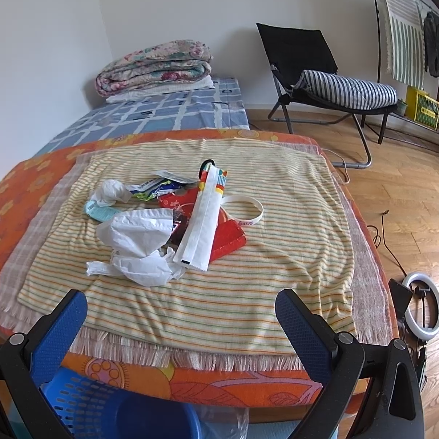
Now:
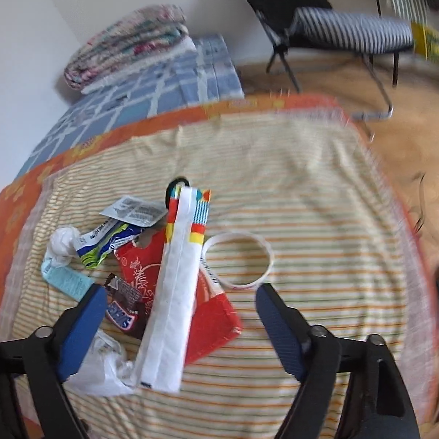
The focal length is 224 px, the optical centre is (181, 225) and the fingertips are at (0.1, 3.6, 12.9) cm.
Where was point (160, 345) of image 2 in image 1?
[196, 238]
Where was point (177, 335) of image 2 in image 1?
[208, 234]
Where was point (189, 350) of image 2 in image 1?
[213, 246]
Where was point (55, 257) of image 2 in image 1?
[100, 200]
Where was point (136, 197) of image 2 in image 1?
[171, 173]
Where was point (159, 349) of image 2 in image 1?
[196, 240]
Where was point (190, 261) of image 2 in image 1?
[216, 200]
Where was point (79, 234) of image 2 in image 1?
[125, 187]
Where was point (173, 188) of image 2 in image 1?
[204, 165]
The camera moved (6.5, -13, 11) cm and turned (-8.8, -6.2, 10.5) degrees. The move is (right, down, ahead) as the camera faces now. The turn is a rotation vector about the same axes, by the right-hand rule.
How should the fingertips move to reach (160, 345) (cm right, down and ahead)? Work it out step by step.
In image 1: (196, 238)
Lens distortion: too large to triangulate
Depth: about 16.3 cm
Right of the camera: about -1.7 cm
Down from the camera: about 9.7 cm
Offset = (right, down, depth) - fingertips = (-1.7, 9.7, 16.3) - (0.1, 3.6, 12.9) = (-1.8, 6.1, 3.4) cm
Between the fingers? no
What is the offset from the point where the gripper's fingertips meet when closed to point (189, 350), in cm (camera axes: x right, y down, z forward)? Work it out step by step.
In image 1: (213, 246)
Lens distortion: too large to triangulate
Depth: about 16.6 cm
Right of the camera: about 0.7 cm
Down from the camera: about 10.4 cm
Offset = (right, down, depth) - fingertips = (0.7, 10.4, 16.6) - (0.1, 3.6, 12.9) = (0.6, 6.8, 3.7) cm
Between the fingers? no
